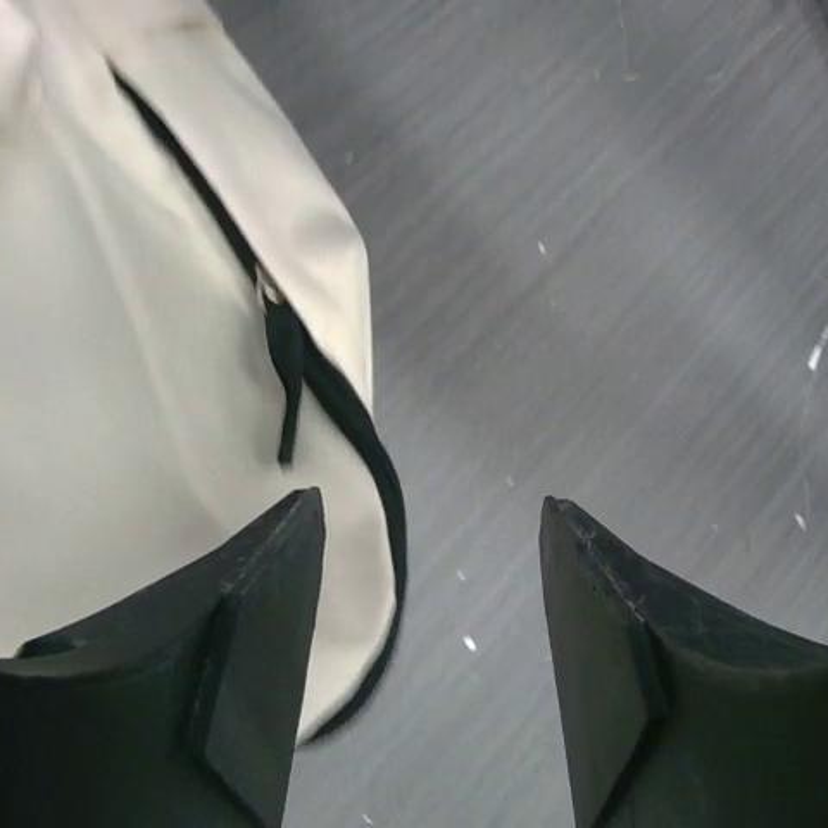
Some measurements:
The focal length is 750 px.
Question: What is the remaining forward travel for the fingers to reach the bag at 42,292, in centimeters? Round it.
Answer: About 7cm.

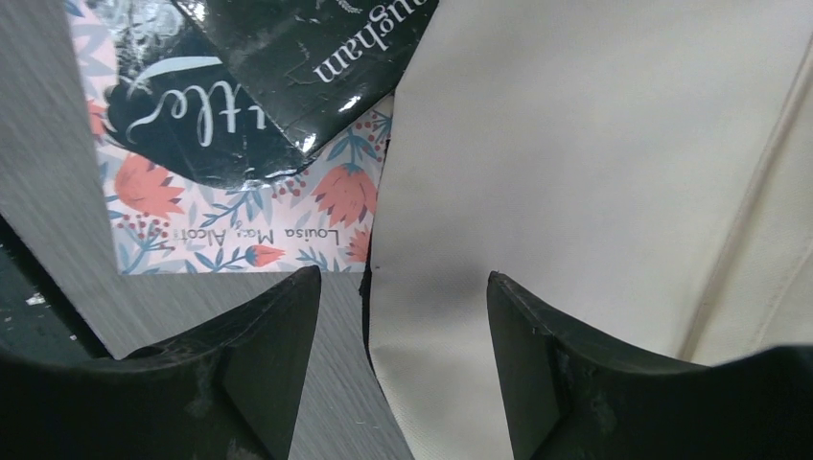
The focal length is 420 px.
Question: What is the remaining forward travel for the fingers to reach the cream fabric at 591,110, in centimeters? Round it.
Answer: About 6cm.

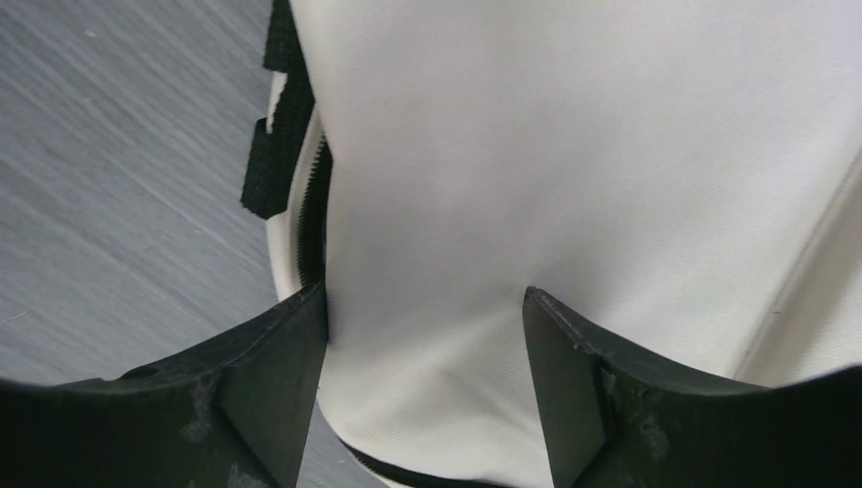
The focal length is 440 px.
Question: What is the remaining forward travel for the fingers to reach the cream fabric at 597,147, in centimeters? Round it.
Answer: About 2cm.

